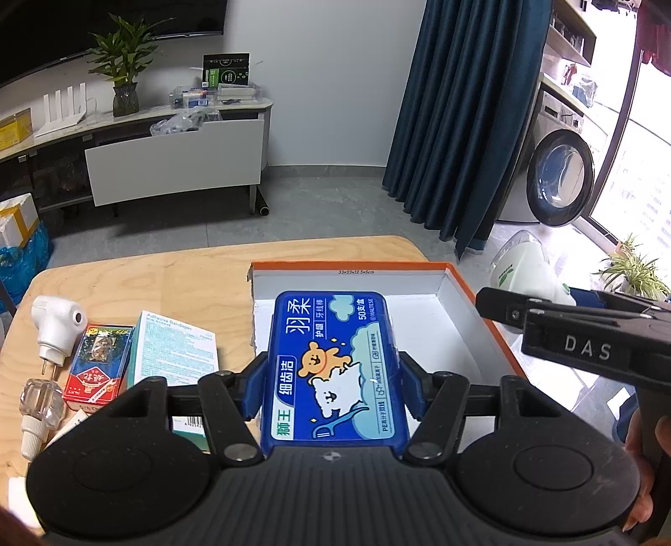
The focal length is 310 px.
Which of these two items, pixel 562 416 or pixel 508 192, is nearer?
pixel 562 416

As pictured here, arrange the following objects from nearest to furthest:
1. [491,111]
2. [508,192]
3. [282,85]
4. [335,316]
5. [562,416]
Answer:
[562,416] < [335,316] < [491,111] < [282,85] < [508,192]

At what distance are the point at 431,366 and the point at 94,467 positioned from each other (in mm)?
295

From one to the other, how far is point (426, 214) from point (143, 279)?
4.150ft

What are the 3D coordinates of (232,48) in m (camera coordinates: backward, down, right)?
(-1.003, -1.022, -0.437)

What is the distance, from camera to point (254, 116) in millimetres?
965

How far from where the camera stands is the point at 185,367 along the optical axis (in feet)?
0.694

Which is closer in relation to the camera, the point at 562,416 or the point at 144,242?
the point at 562,416

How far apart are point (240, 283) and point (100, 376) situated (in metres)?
0.191

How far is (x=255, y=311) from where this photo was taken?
0.319 m

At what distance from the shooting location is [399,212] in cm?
145.5

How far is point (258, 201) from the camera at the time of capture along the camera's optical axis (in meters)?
1.248

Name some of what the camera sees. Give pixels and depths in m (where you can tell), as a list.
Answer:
- blue dental floss box (333, 366): 0.133 m
- red card pack (96, 361): 0.216 m
- TV cabinet (176, 164): 0.862 m
- clear refill bottle (37, 402)
- adhesive bandage box (176, 349): 0.217 m
- wooden table (168, 272): 0.347 m

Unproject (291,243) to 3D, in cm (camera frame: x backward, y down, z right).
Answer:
(-42.6, -6.1, -5.8)

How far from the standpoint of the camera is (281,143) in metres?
1.423

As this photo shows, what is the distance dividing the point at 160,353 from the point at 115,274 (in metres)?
0.208

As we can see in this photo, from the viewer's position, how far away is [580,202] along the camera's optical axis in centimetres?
98.9

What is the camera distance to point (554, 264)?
4.614 feet
